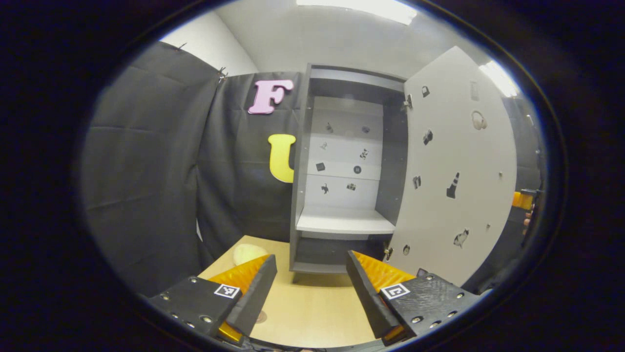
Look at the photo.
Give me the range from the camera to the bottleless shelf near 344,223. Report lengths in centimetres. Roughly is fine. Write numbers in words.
Fifty-eight centimetres
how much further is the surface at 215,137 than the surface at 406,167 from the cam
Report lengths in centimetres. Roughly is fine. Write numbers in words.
Forty-one centimetres
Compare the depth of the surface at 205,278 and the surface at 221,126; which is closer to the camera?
The surface at 205,278
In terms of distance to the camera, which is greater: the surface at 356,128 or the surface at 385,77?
The surface at 356,128
